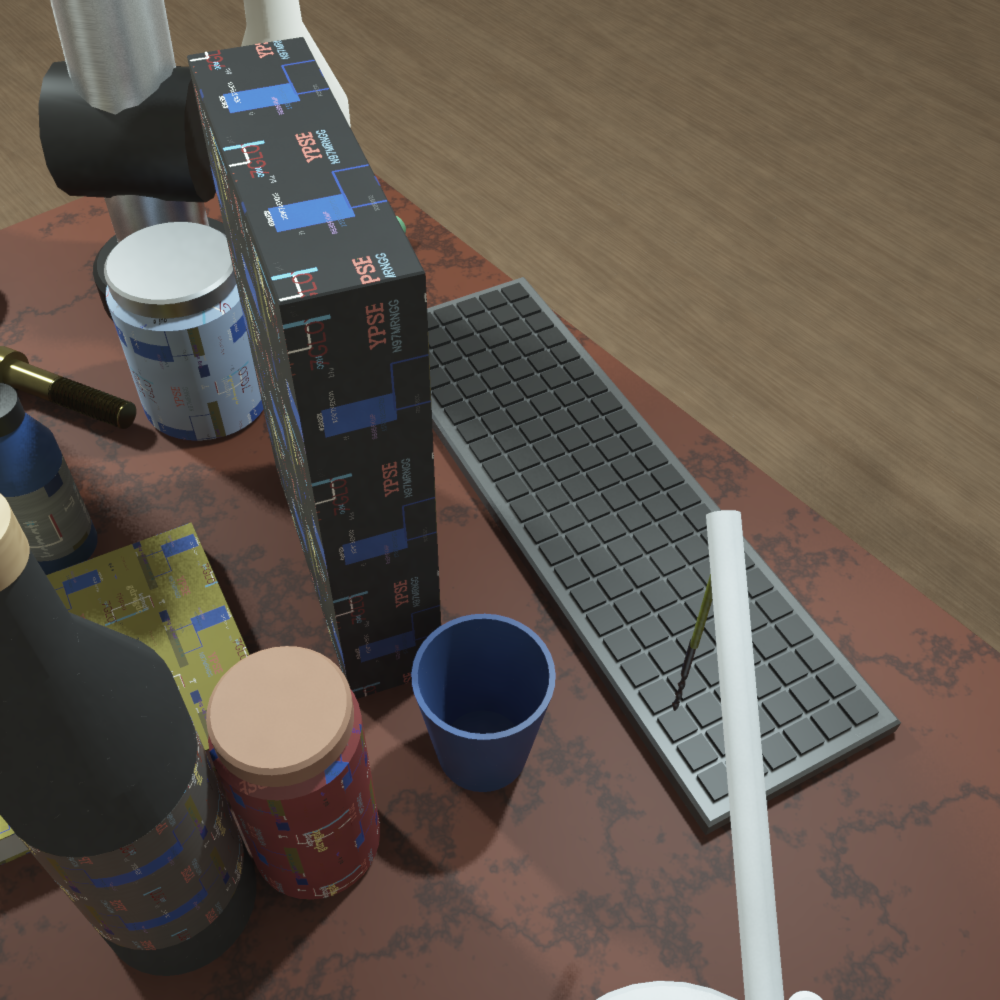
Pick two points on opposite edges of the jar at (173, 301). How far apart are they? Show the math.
Physical size ≈ 14.1 cm
Opposite edges: (157, 225), (203, 439)
Size in pixels = √((203 - 157)² + (439 - 225)²) = 219 px
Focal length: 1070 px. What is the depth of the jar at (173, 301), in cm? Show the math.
Depth = focal length × physical size / size in pixels = 1070 × 14.1 / 219 = 68.9 cm
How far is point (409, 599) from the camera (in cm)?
55.3
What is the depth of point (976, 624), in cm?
155.7
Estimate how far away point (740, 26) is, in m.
2.691
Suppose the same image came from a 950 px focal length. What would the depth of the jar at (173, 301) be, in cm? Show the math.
Depth = focal length × physical size / size in pixels = 950 × 14.1 / 219 = 61.2 cm
